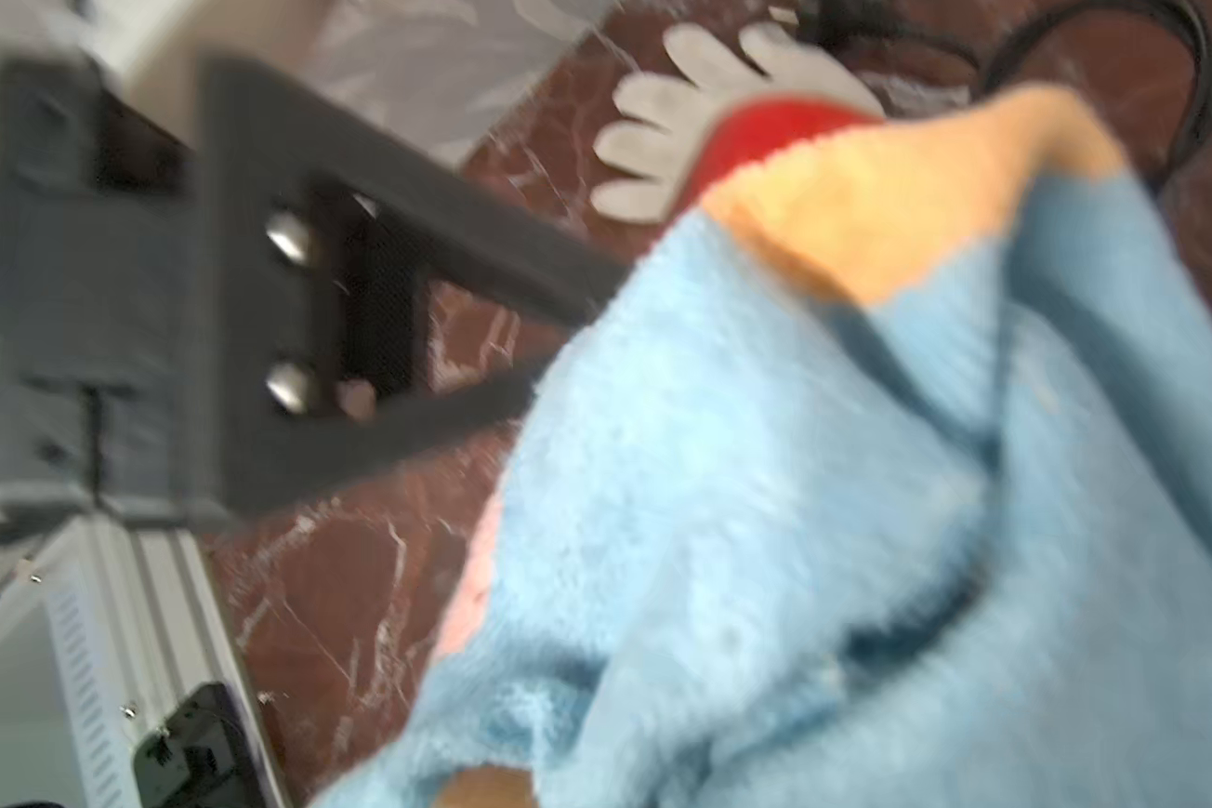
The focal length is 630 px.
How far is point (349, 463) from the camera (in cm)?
9.9
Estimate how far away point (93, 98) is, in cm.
9.2
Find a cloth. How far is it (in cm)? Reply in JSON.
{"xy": [898, 351], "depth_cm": 6.2}
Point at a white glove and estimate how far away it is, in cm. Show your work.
Position in the image: (650, 145)
Edges: (599, 156), (821, 50)
Size in the image = sqrt((821 - 599)^2 + (156 - 50)^2) = 246 px
Actual size: about 14.7 cm
Depth = focal length * actual size / size in the image = 630 * 14.7 / 246 = 37.6 cm
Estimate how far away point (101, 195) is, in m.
0.09
